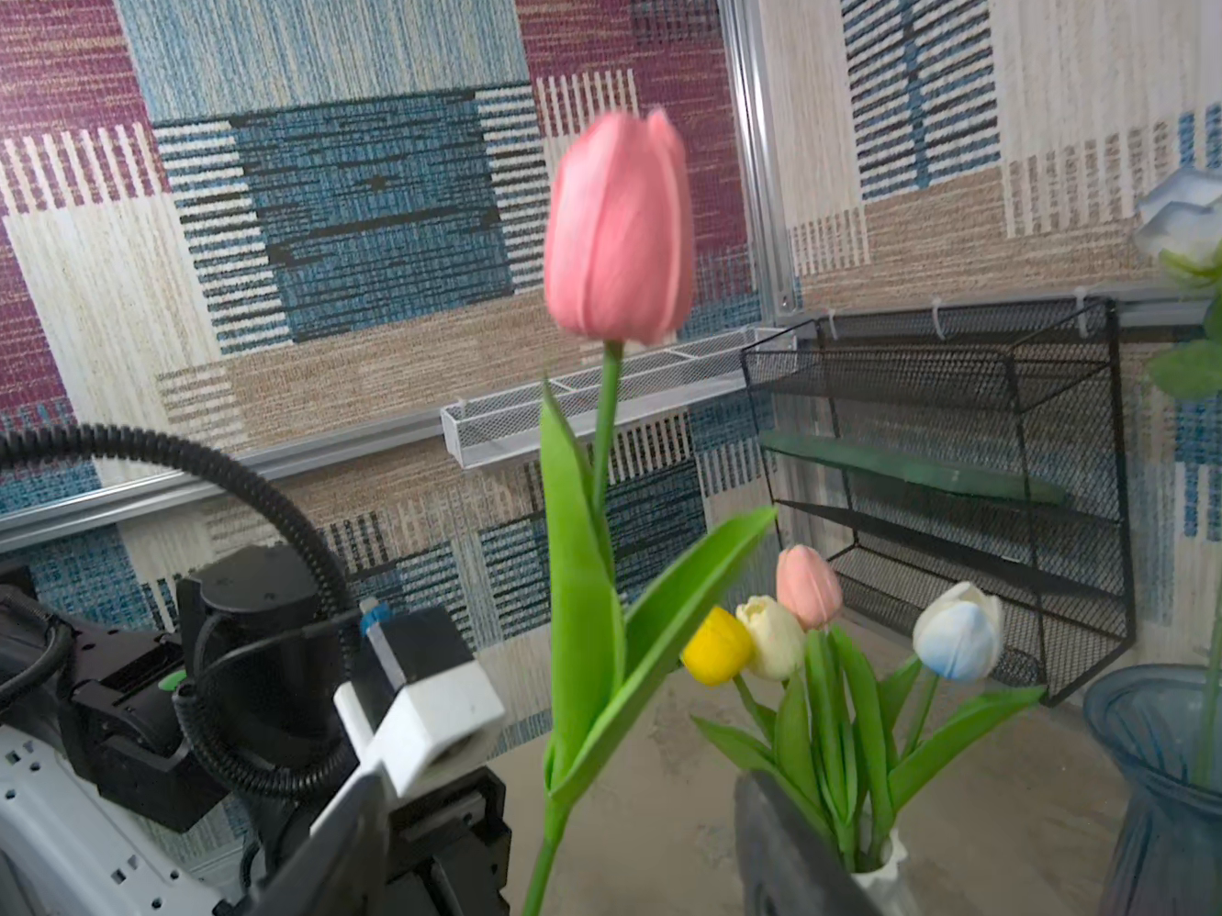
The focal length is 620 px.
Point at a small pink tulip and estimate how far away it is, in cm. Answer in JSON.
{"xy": [808, 588], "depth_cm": 32.2}
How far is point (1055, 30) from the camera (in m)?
0.498
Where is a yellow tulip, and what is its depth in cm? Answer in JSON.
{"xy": [723, 645], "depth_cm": 31.1}
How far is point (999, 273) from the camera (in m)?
0.596
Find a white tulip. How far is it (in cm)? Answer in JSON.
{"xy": [955, 638], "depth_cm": 28.7}
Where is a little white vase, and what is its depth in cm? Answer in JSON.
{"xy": [894, 887], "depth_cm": 31.6}
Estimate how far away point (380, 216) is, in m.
0.684
